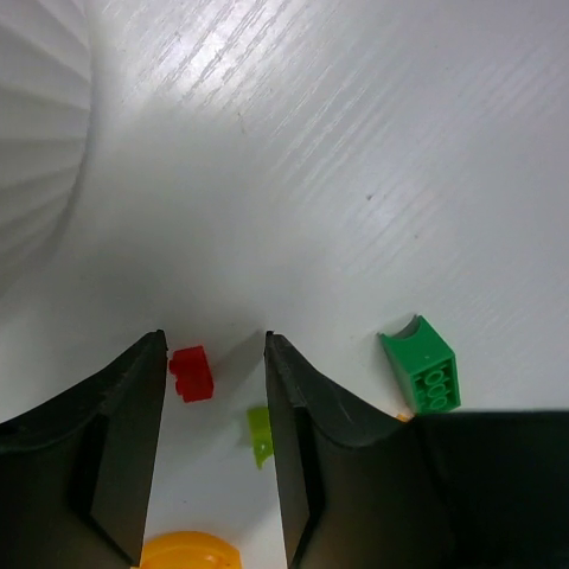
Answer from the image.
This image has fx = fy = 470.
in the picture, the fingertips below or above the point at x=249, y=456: above
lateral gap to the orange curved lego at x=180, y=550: left: 1.4cm
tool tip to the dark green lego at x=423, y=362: 6.6cm
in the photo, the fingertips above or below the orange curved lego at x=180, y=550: above
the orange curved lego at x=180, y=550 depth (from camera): 17.2cm
